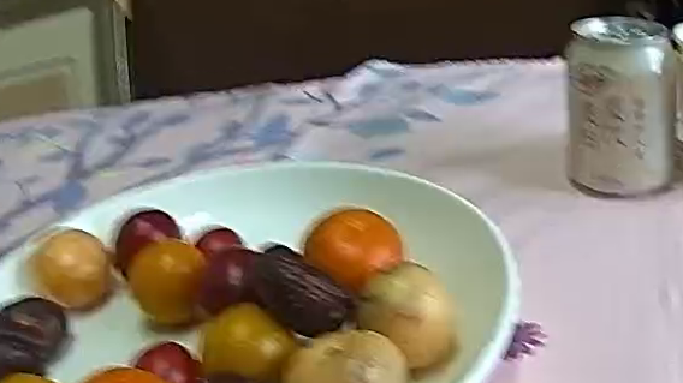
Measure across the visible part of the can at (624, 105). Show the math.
Real span ≈ 5.8 cm
Endpoints: (568, 106), (674, 105)
Span in pixels = √((674 - 568)² + (106 - 105)²) = 106 px
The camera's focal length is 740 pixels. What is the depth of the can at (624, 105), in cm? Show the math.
Depth = focal length × real span / span in pixels = 740 × 5.8 / 106 = 40.5 cm
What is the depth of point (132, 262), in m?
0.318
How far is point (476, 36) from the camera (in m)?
1.124
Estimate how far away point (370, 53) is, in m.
1.149
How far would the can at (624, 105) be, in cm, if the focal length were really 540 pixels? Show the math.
Depth = focal length × real span / span in pixels = 540 × 5.8 / 106 = 29.5 cm
